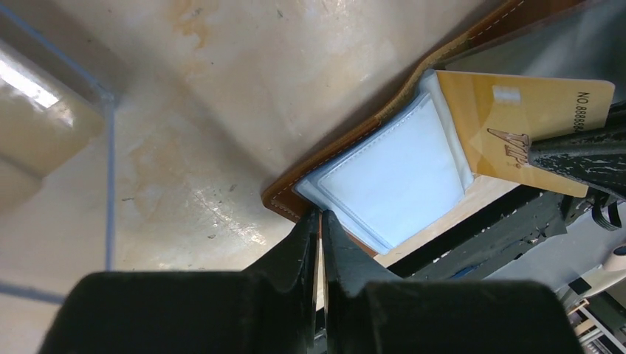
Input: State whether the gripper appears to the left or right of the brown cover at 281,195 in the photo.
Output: right
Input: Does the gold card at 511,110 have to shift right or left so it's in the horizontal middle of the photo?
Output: left
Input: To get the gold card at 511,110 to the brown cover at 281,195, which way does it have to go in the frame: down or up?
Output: down
